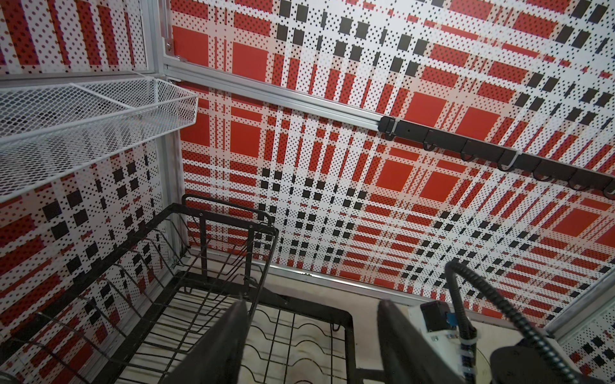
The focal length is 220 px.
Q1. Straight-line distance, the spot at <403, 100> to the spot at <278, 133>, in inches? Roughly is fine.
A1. 11 in

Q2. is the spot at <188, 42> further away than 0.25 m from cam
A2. yes

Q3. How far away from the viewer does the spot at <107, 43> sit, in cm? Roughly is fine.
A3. 33 cm

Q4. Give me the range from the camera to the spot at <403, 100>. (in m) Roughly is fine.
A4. 0.44 m

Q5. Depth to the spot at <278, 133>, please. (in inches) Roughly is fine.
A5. 19 in

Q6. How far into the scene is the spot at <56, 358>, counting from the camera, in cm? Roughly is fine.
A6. 33 cm

